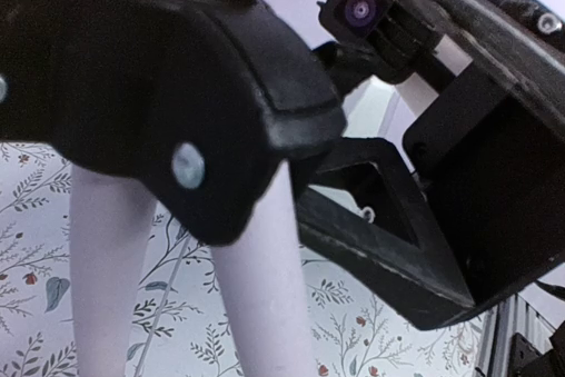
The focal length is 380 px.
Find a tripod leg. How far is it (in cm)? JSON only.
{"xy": [260, 277], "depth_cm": 5.0}
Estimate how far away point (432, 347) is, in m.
0.404
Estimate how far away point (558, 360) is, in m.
0.373
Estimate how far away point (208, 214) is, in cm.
4.6
